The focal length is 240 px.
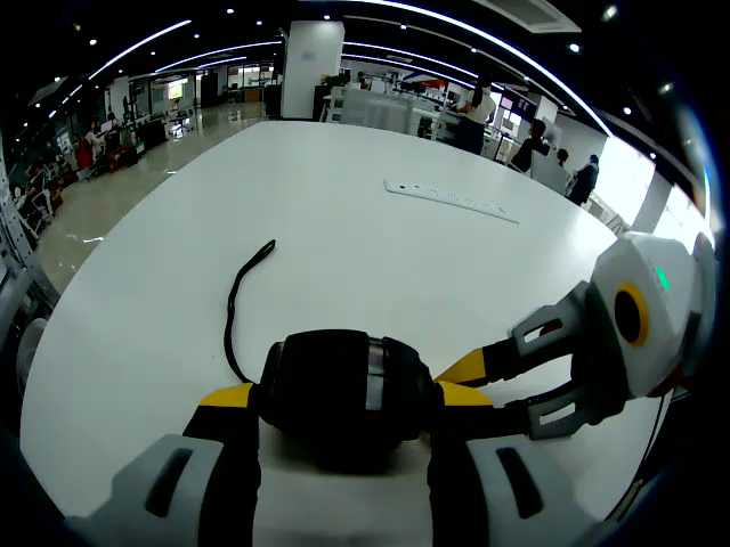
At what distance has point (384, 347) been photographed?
92 mm

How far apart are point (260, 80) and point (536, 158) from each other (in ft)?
19.23

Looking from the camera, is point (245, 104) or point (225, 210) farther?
point (245, 104)

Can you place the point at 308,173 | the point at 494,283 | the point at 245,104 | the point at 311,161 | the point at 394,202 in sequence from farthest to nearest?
the point at 245,104, the point at 311,161, the point at 308,173, the point at 394,202, the point at 494,283

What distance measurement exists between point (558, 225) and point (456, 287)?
0.56 m

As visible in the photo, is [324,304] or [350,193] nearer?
[324,304]

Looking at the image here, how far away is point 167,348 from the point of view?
14.7 centimetres

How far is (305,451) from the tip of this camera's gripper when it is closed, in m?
0.07

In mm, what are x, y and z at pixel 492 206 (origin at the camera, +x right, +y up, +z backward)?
(289, 147, -439)

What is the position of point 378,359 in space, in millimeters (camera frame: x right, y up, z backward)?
(8, -32, -87)

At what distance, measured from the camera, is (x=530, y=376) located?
0.575 ft

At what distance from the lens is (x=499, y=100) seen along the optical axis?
2233mm

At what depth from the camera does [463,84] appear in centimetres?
402.6

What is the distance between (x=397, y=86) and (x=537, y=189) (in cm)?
538.8

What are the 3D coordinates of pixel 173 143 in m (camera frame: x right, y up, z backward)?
(-3.227, 2.363, -2.865)

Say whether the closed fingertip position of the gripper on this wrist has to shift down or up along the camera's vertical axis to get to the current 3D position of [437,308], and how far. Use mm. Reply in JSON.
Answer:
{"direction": "up", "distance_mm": 27}

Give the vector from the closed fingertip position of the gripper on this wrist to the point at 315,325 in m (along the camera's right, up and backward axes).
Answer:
(-0.036, 0.019, -0.076)

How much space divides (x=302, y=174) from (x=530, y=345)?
40.6 centimetres

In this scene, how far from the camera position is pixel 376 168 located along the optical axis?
465 mm

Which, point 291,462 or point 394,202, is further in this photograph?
point 394,202

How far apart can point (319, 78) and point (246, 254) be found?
5278 millimetres

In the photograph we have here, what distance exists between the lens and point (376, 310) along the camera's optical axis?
8.32 inches

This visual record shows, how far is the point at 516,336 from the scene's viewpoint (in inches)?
4.89

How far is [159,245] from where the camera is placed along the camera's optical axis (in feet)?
0.73

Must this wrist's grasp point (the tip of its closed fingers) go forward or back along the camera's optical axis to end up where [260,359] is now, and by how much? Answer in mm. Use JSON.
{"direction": "forward", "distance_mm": 47}

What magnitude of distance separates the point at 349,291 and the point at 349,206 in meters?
0.15

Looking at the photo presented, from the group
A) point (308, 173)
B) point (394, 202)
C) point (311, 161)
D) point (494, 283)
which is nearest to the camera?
point (494, 283)
